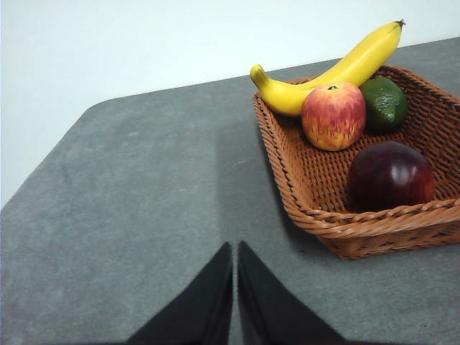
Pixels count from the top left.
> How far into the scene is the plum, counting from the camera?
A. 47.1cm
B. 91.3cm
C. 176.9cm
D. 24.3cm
D
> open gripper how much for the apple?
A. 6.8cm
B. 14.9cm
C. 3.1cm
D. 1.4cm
A
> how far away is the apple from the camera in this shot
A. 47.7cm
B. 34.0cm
B
